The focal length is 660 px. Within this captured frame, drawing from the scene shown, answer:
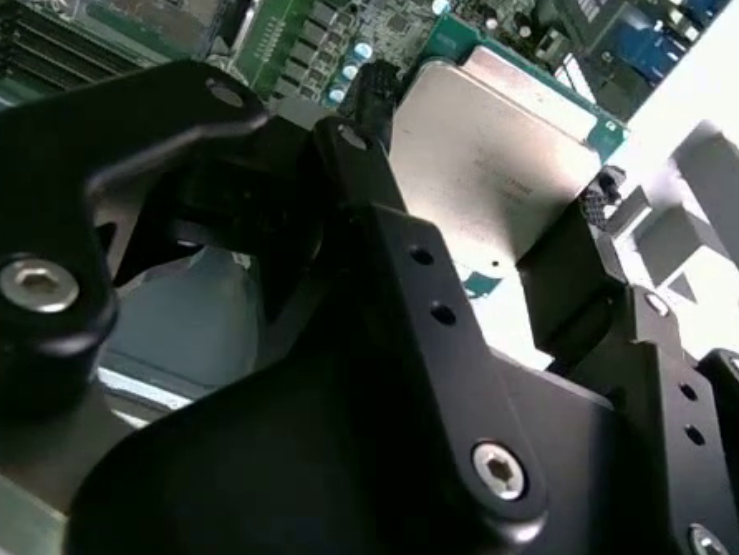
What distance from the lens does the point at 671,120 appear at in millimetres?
173

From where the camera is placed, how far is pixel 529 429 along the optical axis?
85 mm

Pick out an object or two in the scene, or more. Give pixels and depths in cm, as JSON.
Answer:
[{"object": "cpu", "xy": [502, 139], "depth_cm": 14.3}]

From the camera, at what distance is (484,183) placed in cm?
14.7

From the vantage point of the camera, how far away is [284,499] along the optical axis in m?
0.06

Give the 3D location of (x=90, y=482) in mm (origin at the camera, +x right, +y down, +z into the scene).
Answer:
(-26, 19, 62)

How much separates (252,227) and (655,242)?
32.1 cm

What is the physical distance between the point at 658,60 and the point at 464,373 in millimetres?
157

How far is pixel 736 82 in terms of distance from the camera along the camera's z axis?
1.052 ft

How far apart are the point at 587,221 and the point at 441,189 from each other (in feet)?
0.11

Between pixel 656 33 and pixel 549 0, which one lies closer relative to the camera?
pixel 656 33

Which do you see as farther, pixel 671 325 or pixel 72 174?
pixel 671 325

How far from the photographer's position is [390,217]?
0.09 meters

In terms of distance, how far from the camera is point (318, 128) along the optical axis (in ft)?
0.38

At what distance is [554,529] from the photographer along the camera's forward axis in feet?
0.24

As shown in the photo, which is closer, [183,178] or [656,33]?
[183,178]

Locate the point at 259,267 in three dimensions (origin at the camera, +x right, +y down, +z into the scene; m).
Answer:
(-0.020, -0.002, 0.123)

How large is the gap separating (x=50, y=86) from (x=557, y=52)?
24.5 cm
